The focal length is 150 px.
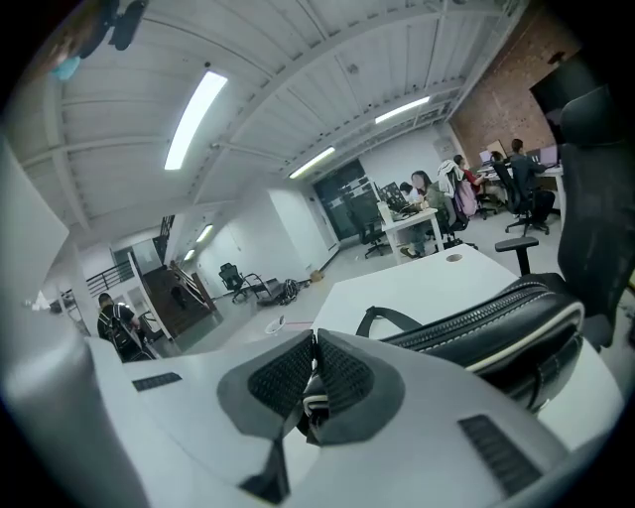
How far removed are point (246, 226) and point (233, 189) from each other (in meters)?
0.99

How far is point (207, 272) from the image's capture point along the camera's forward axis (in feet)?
17.55

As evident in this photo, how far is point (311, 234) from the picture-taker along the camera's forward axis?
393.8cm

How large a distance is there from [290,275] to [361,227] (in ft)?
6.56

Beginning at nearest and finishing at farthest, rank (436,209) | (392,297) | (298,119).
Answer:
(392,297) < (436,209) < (298,119)

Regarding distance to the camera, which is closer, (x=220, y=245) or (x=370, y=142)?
(x=370, y=142)

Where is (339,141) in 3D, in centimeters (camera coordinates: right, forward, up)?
(54.9, 305.0, 279.0)

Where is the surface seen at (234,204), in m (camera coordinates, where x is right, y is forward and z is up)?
(-2.171, 3.571, 1.405)

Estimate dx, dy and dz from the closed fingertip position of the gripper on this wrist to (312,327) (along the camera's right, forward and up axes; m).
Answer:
(-0.009, 0.360, -0.176)

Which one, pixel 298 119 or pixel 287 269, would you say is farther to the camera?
pixel 287 269

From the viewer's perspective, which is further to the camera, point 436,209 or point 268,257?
point 268,257

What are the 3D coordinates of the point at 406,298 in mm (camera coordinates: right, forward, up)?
(263, 398, -118)

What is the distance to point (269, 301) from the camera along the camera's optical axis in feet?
9.66

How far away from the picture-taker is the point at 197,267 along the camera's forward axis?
18.000 feet

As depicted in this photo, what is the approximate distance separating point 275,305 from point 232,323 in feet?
3.35

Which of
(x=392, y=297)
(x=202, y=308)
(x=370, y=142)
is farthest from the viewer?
(x=202, y=308)

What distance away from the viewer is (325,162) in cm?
371.9

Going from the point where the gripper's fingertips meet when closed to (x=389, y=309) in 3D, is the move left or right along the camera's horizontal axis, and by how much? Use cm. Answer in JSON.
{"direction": "right", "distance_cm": 18.7}

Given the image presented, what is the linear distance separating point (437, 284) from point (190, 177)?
10.783 ft

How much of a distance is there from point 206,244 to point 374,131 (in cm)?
626.5

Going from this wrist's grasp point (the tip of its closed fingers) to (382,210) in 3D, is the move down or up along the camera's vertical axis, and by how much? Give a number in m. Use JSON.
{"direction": "up", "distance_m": 0.556}

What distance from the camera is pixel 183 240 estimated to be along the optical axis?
12.864 ft

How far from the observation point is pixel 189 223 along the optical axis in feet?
10.68

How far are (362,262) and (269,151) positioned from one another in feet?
9.68

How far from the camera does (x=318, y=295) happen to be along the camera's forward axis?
2.59 meters

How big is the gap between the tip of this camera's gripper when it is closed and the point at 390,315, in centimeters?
31.2

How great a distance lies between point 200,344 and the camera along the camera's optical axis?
2284mm
